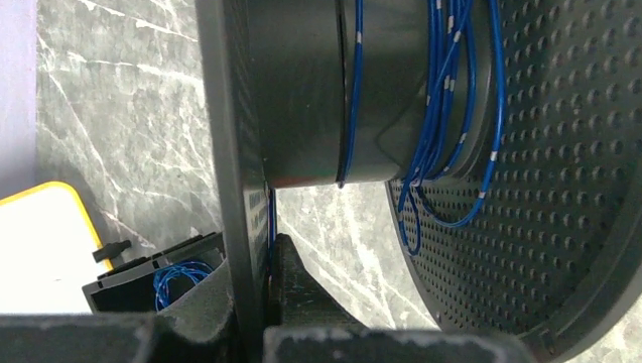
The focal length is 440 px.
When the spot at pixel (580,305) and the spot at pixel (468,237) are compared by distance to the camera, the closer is the spot at pixel (580,305).
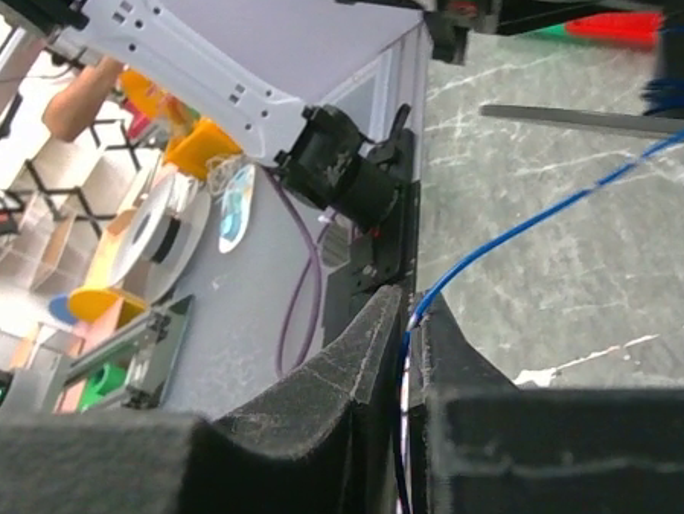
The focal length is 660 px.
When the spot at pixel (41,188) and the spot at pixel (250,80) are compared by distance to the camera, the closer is the spot at pixel (250,80).
